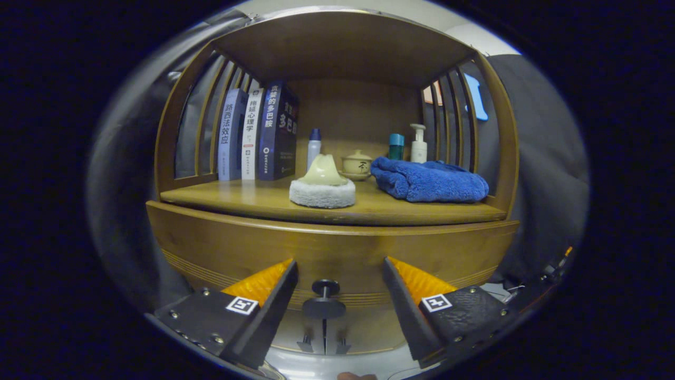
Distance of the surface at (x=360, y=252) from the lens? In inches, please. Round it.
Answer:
6
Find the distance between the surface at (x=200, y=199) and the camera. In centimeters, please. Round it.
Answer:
16
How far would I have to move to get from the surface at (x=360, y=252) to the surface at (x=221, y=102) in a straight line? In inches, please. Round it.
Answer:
17
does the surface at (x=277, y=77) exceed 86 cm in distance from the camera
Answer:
no
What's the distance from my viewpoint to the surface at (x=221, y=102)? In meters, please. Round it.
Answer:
0.25
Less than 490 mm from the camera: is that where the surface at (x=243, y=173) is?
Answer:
yes
